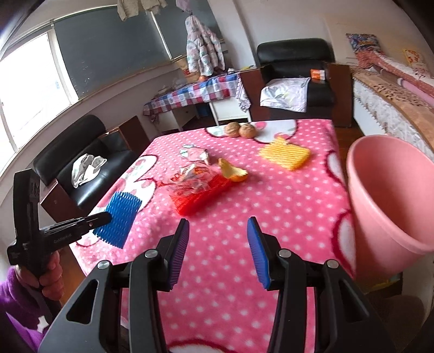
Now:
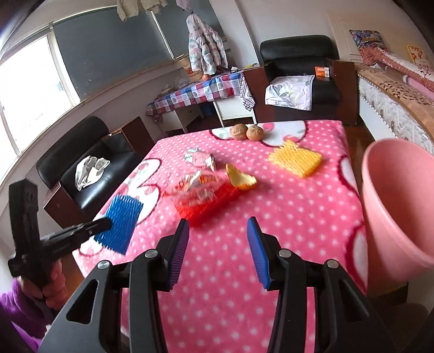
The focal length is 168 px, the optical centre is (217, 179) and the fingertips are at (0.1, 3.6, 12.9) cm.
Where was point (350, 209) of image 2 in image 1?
[336, 198]
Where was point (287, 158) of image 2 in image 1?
[277, 153]
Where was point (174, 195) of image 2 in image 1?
[169, 185]
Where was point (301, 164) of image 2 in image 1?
[289, 158]
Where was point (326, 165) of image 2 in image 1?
[314, 159]
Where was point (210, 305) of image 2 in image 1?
[210, 299]
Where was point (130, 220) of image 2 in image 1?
[129, 215]
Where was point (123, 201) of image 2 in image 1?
[122, 197]
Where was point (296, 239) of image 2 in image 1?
[284, 225]
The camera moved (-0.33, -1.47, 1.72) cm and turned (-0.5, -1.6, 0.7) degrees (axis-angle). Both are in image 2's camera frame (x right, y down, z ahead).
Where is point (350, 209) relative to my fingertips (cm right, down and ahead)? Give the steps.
Same point in image 1: (336, 198)
Lens distortion: too large to triangulate
Depth: about 14.9 cm
Right of the camera: about 15.7 cm
Down from the camera: about 3.6 cm
From the fingertips = (right, down, depth) - fingertips = (15.7, 3.6, 14.9) - (0.1, 3.6, 12.9) = (15.6, 0.0, 2.0) cm
Would closing now pinch that exact spot? no
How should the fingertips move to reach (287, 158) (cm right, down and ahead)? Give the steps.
Same point in image 1: (277, 153)
Lens distortion: small
With the camera's turn undone = (277, 153) rotated by (0.5, 1.6, -0.7) degrees = (282, 150)
Disparity in y = 150 - 158 = -8 px, too small to triangulate
Depth: about 25.3 cm
Right of the camera: about 11.3 cm
Down from the camera: about -3.3 cm
From the fingertips = (right, down, depth) - fingertips = (11.3, -3.3, 25.3) - (0.1, 3.6, 12.9) = (11.2, -6.9, 12.4) cm
Would closing now pinch that exact spot? no
